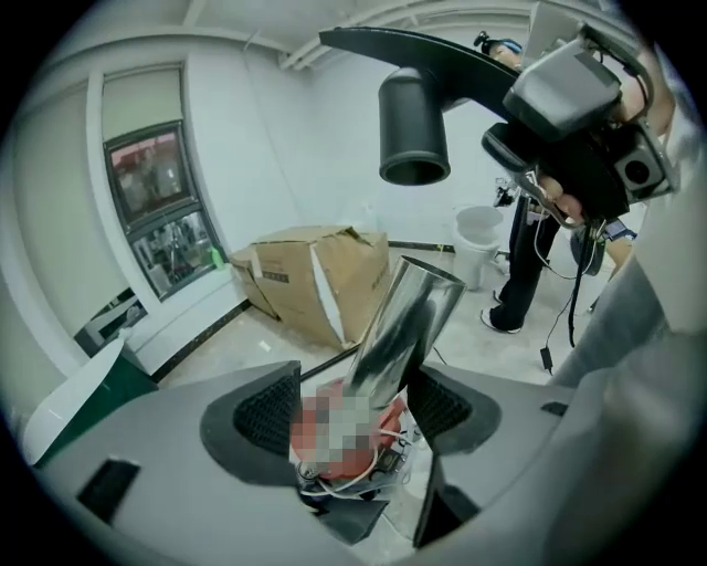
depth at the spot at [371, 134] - 1.5 m
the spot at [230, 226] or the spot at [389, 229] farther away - The spot at [389, 229]
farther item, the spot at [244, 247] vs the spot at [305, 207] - The spot at [305, 207]
